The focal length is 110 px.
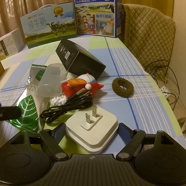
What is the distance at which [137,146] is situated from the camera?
65 millimetres

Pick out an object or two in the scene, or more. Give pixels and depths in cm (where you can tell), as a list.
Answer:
- black box [79, 61]: 19.4 cm
- coiled black cable [69, 107]
- brown hair tie [122, 87]
- white box [9, 42]: 40.2 cm
- red plush toy [80, 85]: 16.9 cm
- padded chair [146, 37]: 53.7 cm

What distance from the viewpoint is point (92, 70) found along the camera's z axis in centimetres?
22.1

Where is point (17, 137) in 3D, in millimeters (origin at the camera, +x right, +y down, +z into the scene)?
(-62, 35, 65)

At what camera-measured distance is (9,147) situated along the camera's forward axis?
50 mm

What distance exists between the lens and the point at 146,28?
0.494 m

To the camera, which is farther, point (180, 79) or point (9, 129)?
point (180, 79)

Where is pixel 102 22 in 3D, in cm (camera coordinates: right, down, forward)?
(4.5, -33.9, 43.3)

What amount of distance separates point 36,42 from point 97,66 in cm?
44.2

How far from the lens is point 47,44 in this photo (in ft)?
1.533

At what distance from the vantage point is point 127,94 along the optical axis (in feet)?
0.659

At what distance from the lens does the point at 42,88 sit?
0.603 feet

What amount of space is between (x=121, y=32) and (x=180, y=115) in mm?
613

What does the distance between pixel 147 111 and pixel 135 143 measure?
133mm

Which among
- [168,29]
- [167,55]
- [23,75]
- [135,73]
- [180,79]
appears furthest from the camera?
[167,55]

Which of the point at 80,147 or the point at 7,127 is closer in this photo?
the point at 80,147

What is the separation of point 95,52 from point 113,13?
0.772ft

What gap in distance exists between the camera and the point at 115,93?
21.8 cm
